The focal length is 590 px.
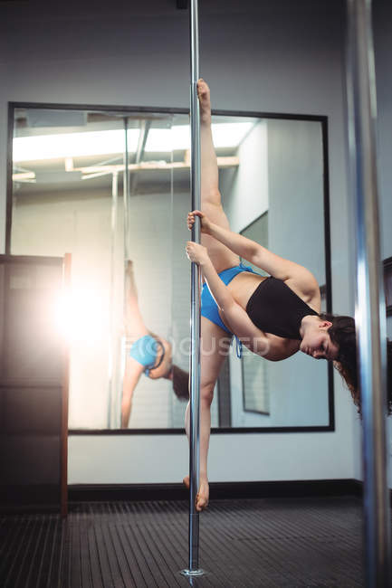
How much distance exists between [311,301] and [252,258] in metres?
0.32

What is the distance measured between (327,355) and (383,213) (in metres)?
1.66

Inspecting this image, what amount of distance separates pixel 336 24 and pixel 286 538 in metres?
3.58

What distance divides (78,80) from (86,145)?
0.48 metres

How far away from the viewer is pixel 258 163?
13.7ft

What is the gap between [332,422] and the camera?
161 inches

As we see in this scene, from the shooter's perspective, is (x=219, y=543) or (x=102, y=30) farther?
(x=102, y=30)

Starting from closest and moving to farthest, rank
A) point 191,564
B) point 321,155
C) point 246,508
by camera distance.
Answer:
1. point 191,564
2. point 246,508
3. point 321,155

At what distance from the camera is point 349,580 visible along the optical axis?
224cm

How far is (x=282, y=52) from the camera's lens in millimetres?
4340

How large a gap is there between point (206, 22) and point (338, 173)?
1.45 meters

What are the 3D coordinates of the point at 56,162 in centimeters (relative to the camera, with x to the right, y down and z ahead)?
(-94, -89, 400)

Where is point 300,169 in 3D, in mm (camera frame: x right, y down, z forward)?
(747, -893, 4250)

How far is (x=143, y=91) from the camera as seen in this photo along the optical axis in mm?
4152

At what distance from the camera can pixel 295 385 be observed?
13.4ft

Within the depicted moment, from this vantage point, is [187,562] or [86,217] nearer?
[187,562]

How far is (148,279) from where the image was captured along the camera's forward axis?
397 centimetres

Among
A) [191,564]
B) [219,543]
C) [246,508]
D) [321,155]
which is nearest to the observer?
[191,564]

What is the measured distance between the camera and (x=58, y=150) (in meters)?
4.02

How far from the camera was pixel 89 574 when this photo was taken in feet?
7.55

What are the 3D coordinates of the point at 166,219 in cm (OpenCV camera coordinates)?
(-20, -51, 401)

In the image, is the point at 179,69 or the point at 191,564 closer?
the point at 191,564

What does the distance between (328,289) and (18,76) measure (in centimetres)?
259
